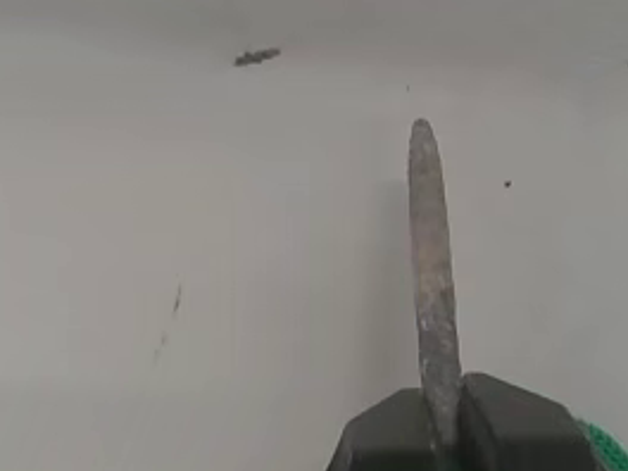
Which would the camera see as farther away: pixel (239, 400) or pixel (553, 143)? Pixel (553, 143)
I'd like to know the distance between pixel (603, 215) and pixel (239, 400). 5.7 cm
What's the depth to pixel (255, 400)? 11.5 cm
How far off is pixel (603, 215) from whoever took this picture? 13.0 cm
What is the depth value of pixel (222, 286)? 12.6 cm
